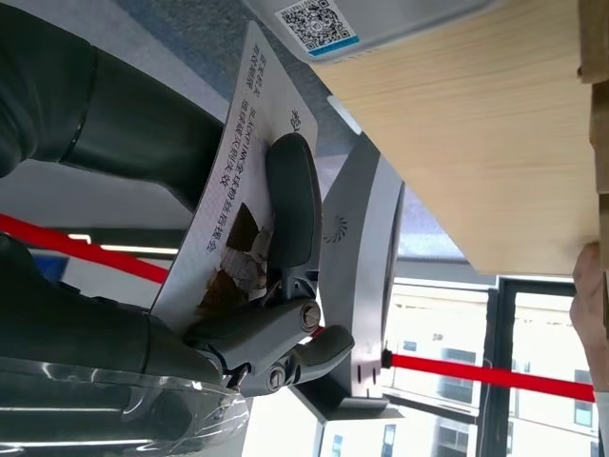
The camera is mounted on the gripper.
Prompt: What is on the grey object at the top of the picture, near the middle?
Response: It is a label with a black and white QR code and a blue strip.

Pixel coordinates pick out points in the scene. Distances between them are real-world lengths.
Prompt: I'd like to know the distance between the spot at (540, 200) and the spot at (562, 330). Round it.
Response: 332 centimeters

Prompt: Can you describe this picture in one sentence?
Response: Dark gripper fingers hold a printed card beside a grey object and a light wooden surface, with red strips and bright windows in the background.

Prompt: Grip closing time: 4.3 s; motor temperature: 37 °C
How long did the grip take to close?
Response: 4.3 seconds

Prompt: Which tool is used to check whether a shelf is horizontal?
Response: A spirit level

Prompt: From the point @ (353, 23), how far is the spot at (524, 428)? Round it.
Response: 358 centimeters

